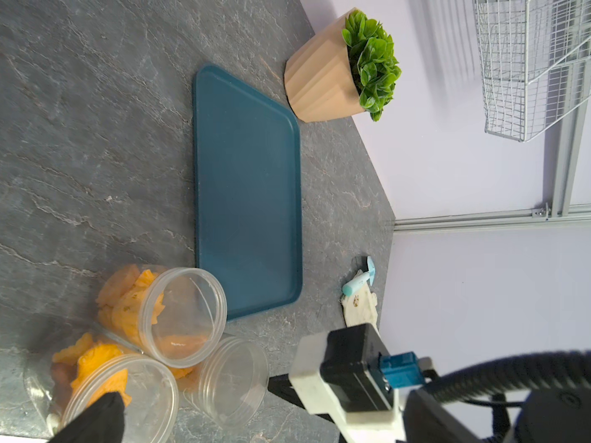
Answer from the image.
Operator: If someone wants the gripper to touch the lid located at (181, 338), which way, right or left, should they move it in the camera's view? Answer in JSON.
Robot: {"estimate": "left"}
Operator: If the arm jogs its gripper a bit to the right in the camera image, does that move it away from or toward the lid? Answer in JSON.
Robot: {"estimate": "away from"}
